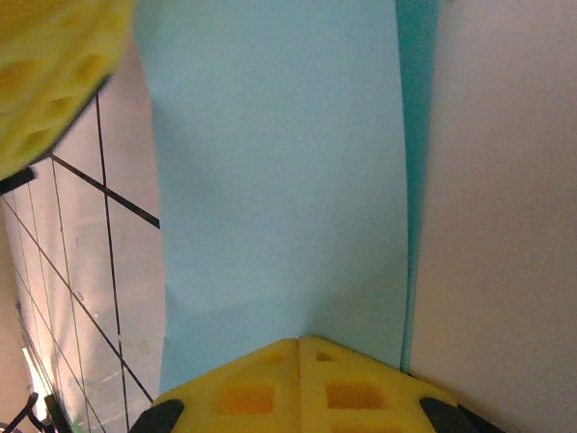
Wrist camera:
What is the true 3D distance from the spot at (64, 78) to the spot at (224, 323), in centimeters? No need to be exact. 7 cm
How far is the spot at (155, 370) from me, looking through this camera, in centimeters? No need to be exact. 16 cm
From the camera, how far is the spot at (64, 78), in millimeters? 85 mm
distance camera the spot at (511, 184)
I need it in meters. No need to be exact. 0.05 m
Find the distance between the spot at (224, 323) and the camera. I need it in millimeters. 108 mm
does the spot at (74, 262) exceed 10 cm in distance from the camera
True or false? true
